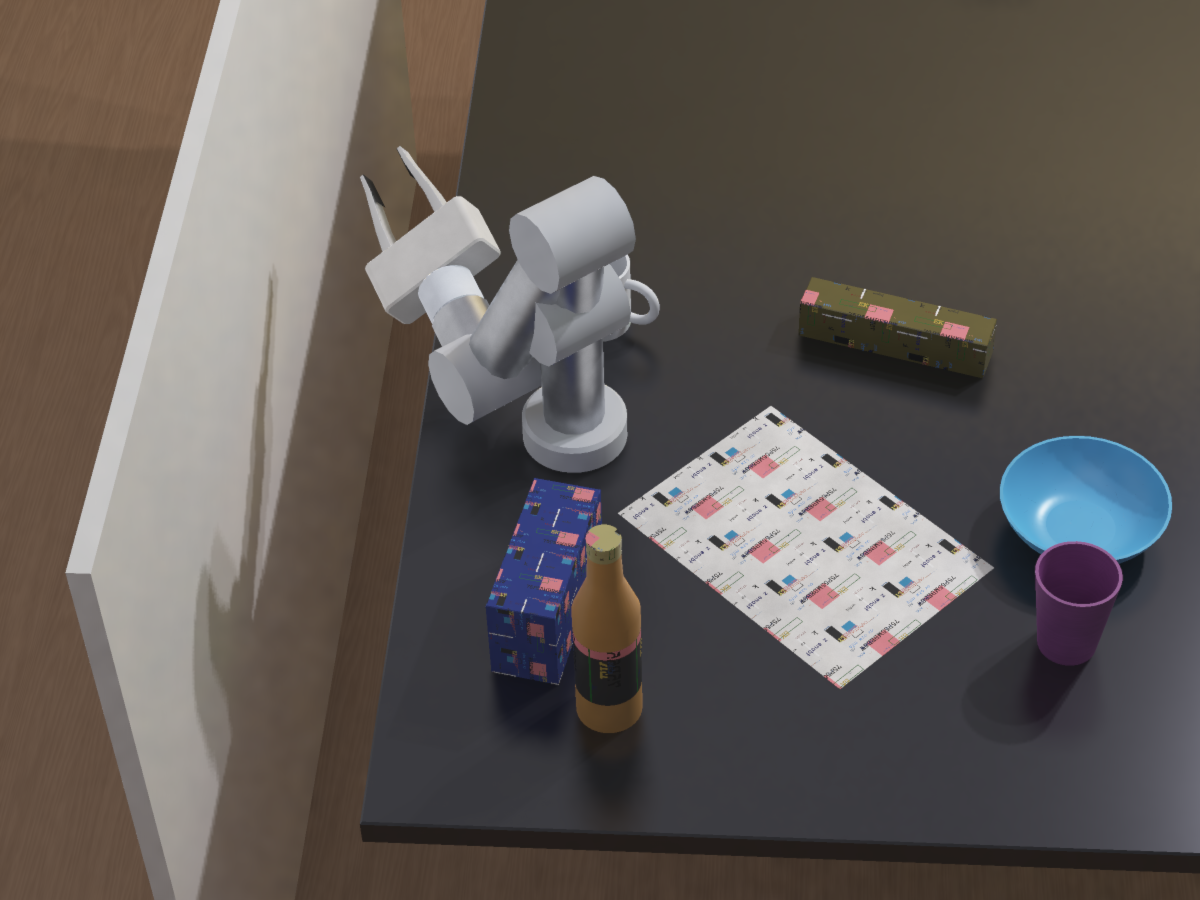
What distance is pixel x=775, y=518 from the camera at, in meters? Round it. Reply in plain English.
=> Pixel x=775, y=518 sits about 2.4 metres away.
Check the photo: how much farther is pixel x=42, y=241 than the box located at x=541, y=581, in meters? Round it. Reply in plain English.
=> Just about 1.4 metres.
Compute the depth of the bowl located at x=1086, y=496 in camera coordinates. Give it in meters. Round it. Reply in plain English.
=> 2.5 metres.
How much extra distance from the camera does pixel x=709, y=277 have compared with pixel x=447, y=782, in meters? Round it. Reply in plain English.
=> Just about 0.4 metres.
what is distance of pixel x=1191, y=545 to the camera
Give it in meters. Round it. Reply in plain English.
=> Estimated at 2.4 metres.
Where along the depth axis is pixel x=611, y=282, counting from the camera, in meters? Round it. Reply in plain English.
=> Roughly 2.4 metres from the viewpoint.
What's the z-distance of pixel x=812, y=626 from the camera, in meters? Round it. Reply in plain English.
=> I'd estimate 2.4 metres.
